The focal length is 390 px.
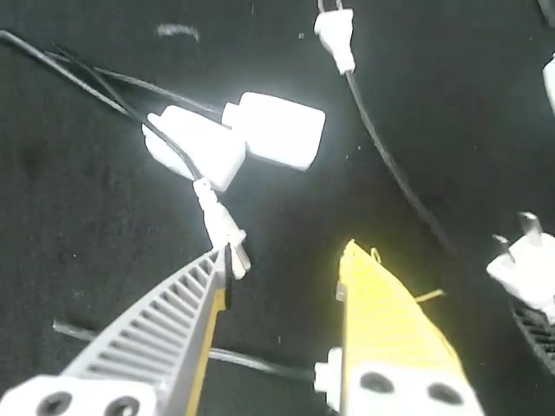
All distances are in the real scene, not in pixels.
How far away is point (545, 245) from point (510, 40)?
0.197 m

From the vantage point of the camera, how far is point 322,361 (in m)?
0.202

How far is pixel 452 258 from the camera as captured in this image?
22.4cm

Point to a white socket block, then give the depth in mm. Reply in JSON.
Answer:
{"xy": [277, 130], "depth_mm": 214}

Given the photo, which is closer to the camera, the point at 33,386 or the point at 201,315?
the point at 33,386

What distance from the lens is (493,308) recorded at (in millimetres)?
218

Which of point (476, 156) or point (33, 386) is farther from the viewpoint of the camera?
point (476, 156)

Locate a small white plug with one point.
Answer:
[227,237]

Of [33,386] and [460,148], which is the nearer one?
[33,386]

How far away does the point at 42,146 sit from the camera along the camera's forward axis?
0.715 feet

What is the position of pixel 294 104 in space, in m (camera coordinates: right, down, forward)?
(0.015, -0.055, 0.221)

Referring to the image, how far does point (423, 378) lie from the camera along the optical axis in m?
0.074

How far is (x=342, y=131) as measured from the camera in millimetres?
240

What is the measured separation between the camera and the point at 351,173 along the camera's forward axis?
233mm

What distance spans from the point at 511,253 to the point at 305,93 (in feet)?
0.490

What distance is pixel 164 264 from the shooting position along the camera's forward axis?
0.207 meters

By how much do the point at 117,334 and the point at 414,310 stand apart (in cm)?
6.9

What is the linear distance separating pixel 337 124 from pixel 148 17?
0.136 metres

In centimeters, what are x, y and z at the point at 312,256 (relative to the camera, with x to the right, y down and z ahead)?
(2.5, 3.0, 21.7)
